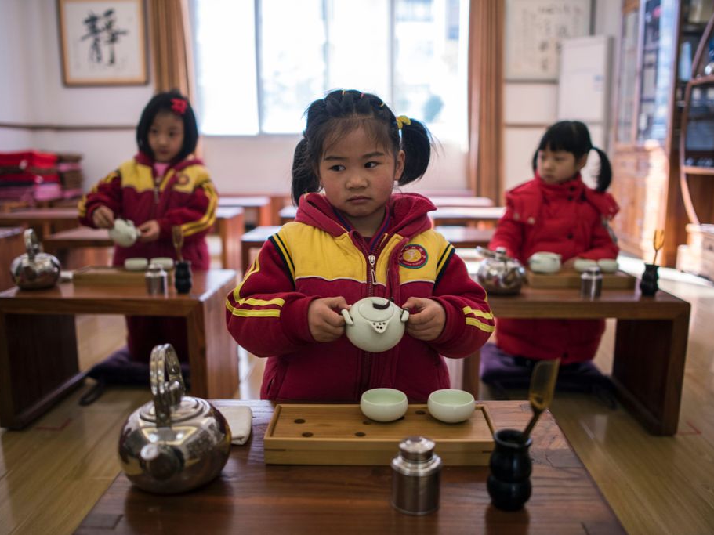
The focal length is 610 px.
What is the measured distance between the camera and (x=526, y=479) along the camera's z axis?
0.73 m

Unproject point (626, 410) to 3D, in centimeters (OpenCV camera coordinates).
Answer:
(102, 54, 231)

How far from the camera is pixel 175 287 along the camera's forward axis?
2.08 m

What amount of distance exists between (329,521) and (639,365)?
1.89 metres

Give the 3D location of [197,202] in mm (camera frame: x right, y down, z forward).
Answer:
(-649, -264, 2488)

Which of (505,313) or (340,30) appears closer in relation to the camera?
(505,313)

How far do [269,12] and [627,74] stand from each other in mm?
3601

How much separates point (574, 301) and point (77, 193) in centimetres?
579

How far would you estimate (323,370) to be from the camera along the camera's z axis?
1.13 m

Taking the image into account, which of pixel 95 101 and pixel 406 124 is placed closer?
pixel 406 124

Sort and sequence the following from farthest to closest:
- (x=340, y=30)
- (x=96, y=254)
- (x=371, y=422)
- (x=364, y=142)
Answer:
(x=340, y=30), (x=96, y=254), (x=364, y=142), (x=371, y=422)

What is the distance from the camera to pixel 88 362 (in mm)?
2846

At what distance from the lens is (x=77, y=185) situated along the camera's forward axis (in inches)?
252

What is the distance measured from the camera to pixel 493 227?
14.6 ft

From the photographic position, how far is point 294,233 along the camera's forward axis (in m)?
1.17

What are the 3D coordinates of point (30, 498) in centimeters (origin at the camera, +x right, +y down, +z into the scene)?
(-90, 64, 169)

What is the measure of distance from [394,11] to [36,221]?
410 centimetres

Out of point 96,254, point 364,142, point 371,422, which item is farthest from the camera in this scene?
point 96,254

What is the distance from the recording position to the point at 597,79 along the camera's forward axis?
5976 mm

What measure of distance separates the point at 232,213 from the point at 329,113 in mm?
3490

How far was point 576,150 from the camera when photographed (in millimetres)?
2299

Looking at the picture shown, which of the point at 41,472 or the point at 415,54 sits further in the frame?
the point at 415,54

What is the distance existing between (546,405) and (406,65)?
249 inches
